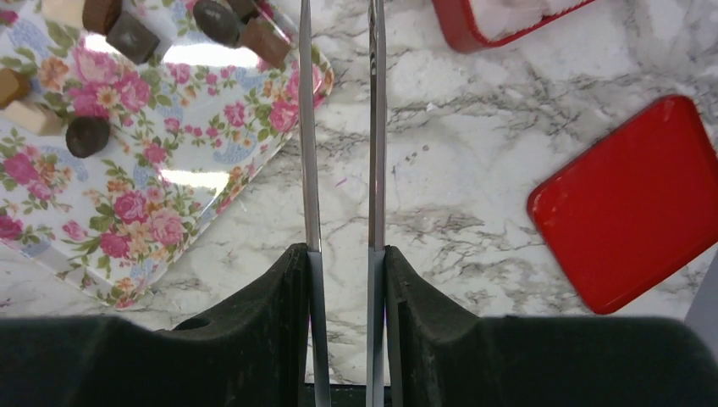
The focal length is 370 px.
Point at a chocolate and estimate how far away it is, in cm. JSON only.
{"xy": [135, 41], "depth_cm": 26.5}
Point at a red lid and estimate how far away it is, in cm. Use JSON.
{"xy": [624, 208], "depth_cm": 38.3}
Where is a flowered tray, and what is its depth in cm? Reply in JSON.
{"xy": [106, 214], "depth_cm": 32.0}
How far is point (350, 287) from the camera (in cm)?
37.6
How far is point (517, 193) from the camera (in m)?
0.37
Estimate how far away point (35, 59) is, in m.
0.28
